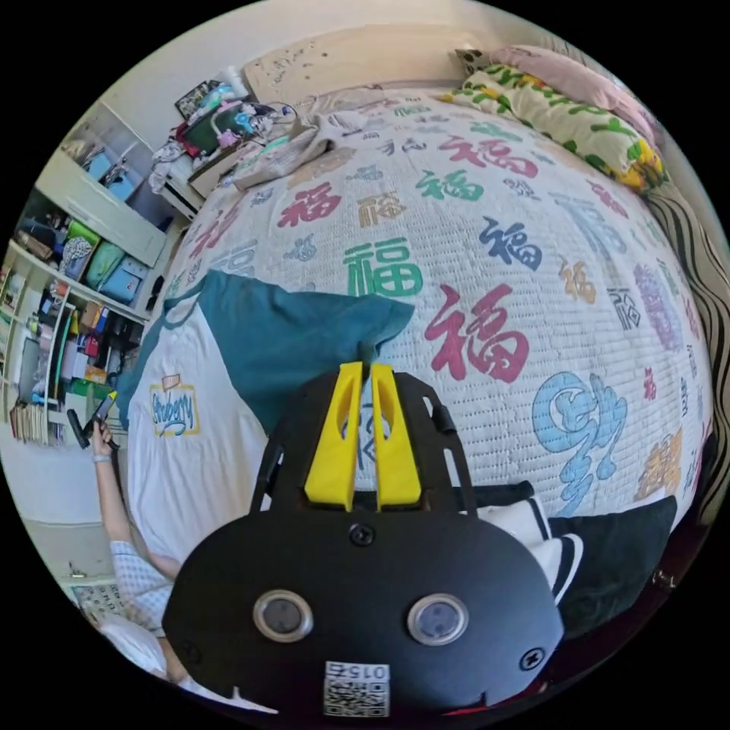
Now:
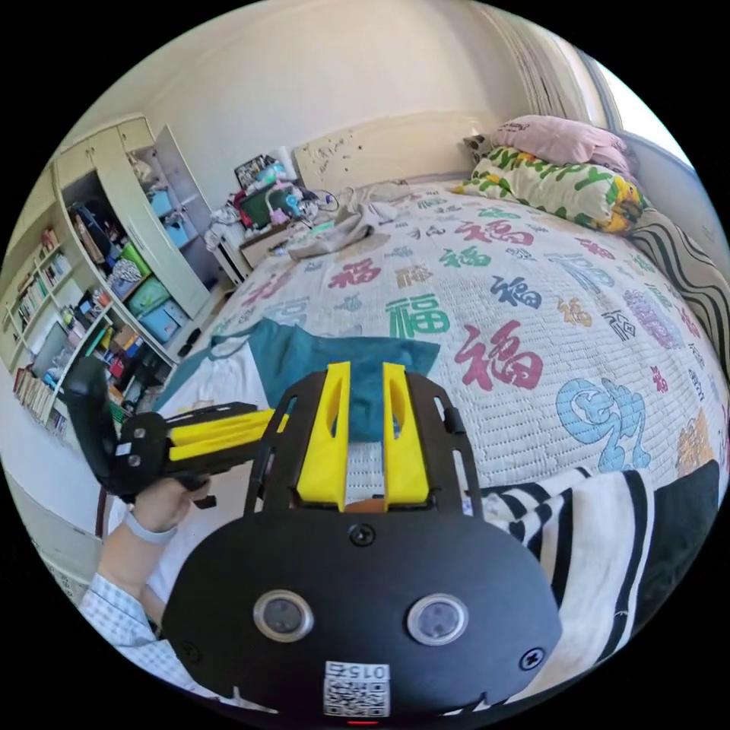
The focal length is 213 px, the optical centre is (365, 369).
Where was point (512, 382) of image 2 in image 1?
[488, 372]
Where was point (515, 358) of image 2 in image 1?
[498, 338]
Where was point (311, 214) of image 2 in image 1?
[265, 129]
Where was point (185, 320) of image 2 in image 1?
[145, 271]
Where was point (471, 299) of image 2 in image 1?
[453, 248]
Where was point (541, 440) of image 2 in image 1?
[507, 445]
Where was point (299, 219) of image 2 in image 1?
[252, 136]
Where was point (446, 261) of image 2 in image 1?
[425, 188]
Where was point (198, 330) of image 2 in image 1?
[161, 277]
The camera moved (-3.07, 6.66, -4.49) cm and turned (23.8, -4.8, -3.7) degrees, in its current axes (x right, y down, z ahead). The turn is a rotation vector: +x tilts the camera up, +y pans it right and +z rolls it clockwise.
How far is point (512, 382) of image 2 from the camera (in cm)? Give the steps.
Match in image 1: (488, 372)
Lens distortion: too large to triangulate
Depth by eye ≈ 19.8 cm
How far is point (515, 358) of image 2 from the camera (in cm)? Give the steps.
Match in image 1: (498, 338)
Lens distortion: too large to triangulate
Depth by eye ≈ 21.3 cm
